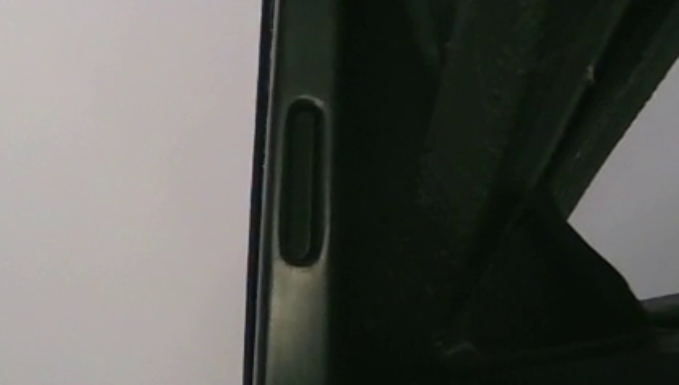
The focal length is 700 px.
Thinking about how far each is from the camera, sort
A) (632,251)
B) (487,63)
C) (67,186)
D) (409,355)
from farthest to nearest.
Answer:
(632,251), (67,186), (409,355), (487,63)

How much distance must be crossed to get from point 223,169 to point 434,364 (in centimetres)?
24.8

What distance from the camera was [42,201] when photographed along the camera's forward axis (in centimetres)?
29.0

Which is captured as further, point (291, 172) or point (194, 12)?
point (194, 12)

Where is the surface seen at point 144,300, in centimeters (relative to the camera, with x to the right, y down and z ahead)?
(-8.9, 4.9, 31.2)

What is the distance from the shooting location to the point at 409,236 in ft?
0.254

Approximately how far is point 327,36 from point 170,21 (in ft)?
0.776

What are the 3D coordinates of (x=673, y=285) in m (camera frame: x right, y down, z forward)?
(0.190, 0.053, 0.426)

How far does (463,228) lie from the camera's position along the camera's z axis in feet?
0.236

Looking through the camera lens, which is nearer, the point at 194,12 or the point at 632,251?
the point at 194,12

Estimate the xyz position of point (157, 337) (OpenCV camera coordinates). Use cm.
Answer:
(-8.4, 6.6, 31.7)

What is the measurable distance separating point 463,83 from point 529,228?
26 mm

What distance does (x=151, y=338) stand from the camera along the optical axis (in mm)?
316

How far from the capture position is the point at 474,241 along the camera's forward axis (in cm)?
7.2

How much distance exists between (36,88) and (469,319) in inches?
9.99

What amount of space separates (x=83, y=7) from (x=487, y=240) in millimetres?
261

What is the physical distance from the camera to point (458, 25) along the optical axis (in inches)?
2.50

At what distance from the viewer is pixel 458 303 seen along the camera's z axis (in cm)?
7.9

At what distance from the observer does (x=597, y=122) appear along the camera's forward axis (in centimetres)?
8.3

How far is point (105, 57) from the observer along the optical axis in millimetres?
292

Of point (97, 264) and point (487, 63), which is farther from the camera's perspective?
point (97, 264)

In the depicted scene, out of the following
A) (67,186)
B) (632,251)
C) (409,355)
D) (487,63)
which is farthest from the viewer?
(632,251)

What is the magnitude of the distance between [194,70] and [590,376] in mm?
266
